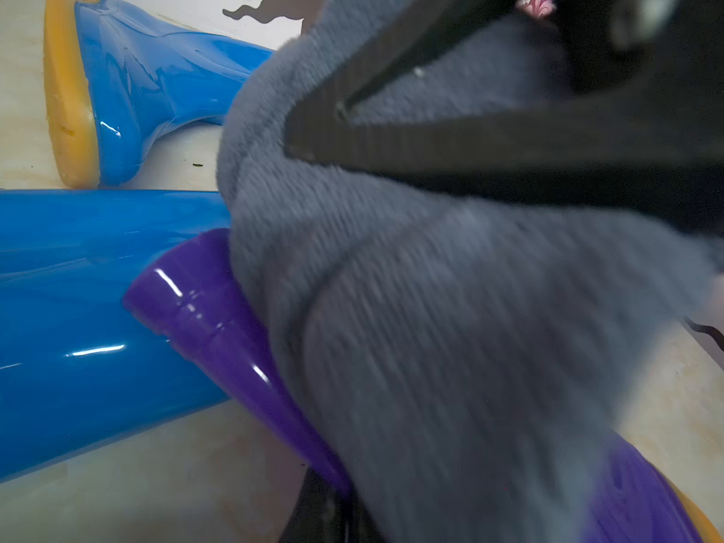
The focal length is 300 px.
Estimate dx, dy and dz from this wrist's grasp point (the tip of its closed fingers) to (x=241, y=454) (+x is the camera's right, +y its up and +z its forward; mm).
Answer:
(-50, -33, 45)

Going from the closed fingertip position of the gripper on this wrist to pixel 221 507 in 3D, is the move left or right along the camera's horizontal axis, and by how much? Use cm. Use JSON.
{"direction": "left", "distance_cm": 5.3}

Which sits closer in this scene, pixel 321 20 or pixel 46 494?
pixel 321 20

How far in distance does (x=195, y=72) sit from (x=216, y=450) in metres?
0.274

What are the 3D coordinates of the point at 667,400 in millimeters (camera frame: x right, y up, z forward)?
(308, -122, 336)

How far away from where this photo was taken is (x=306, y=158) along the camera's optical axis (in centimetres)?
7.1

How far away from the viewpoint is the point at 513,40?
63 millimetres

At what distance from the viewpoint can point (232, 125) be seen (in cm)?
8.2

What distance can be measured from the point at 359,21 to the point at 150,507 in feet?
0.567

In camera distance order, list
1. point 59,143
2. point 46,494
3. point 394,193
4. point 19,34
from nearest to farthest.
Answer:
point 394,193
point 46,494
point 59,143
point 19,34

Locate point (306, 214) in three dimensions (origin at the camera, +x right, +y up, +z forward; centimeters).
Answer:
(-1.3, 1.2, 6.7)

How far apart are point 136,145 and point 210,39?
0.224m

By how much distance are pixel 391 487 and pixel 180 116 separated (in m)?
0.274

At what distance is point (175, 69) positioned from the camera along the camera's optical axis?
9.17 inches

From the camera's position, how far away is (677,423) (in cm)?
31.9

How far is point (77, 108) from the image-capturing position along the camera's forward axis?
5.47 inches

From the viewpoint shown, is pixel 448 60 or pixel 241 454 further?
pixel 241 454

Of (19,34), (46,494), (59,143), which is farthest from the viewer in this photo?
(19,34)

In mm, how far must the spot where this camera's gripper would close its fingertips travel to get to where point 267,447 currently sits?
73

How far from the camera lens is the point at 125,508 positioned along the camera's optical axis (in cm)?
11.4

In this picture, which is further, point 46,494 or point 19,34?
point 19,34

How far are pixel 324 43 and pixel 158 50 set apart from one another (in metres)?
0.253

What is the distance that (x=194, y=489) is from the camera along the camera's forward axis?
0.416 feet

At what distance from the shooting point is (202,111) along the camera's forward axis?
0.822 feet

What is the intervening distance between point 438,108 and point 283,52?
1.82 inches

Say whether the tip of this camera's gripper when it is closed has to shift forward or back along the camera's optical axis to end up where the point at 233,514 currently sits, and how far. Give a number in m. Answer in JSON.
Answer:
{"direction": "forward", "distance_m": 0.032}

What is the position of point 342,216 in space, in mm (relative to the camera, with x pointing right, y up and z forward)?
(-4, 11, 65)
